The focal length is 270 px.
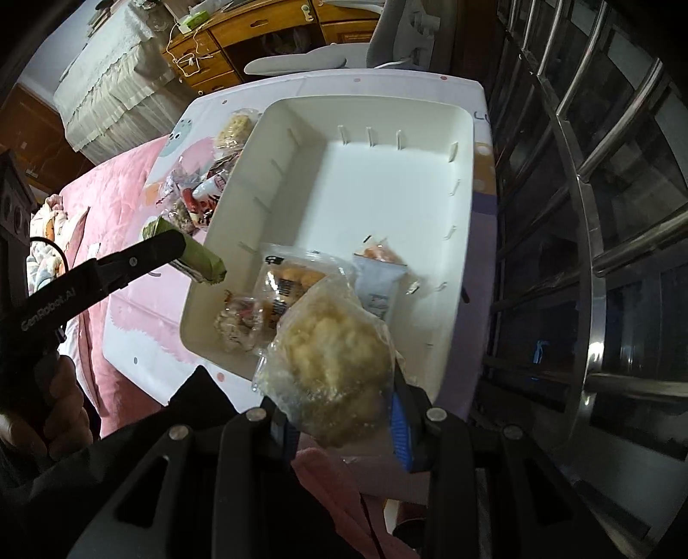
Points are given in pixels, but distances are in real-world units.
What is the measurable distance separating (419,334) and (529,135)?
17.27 inches

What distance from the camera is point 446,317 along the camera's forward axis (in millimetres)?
203

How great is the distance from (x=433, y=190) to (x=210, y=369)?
0.373 m

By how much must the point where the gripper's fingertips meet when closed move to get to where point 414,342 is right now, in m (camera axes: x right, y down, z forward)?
(0.072, 0.013, 0.141)

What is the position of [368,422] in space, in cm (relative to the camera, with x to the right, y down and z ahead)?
(0.9, 5.0, 9.7)

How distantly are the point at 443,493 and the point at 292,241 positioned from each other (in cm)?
30.7

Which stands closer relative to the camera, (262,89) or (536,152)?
(536,152)

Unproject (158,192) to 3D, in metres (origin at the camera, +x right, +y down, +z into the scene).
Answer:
(-0.383, -0.212, 0.408)

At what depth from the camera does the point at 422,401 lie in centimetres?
8.7

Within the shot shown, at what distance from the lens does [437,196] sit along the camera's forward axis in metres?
0.290

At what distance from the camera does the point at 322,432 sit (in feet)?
0.300

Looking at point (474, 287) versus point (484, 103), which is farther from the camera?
point (484, 103)

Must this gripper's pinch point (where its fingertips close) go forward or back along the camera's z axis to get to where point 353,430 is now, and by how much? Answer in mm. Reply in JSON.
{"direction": "back", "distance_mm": 34}

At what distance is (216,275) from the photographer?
0.573ft

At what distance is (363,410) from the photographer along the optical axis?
9.6 cm

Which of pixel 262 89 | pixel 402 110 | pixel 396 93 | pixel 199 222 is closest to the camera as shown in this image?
pixel 402 110

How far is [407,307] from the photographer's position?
0.278 m

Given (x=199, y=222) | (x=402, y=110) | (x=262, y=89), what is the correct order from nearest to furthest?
(x=402, y=110) → (x=199, y=222) → (x=262, y=89)

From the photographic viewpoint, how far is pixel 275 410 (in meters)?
0.085

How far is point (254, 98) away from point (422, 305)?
0.505 m

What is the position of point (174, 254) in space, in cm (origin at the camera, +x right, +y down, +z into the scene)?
(-10.1, -2.5, 13.1)

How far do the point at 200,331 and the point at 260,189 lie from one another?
0.611 feet

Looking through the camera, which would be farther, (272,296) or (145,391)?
(145,391)

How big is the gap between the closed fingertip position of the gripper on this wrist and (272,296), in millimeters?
156

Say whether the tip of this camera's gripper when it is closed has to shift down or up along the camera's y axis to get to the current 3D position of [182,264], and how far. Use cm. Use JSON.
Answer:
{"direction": "up", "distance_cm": 5.7}

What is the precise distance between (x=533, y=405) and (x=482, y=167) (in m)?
0.346

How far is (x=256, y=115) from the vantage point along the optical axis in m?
0.361
